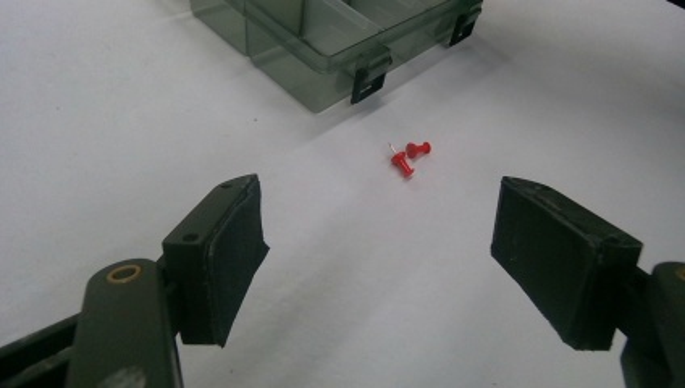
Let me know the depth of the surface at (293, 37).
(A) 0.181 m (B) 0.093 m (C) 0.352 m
A
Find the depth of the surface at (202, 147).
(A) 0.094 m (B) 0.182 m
B
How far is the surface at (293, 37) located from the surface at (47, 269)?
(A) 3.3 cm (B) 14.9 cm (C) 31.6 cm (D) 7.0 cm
B
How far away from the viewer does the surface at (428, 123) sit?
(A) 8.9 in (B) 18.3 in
A
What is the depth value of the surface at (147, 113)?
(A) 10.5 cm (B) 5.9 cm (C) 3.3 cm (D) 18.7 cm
D
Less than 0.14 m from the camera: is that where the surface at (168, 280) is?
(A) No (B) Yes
B
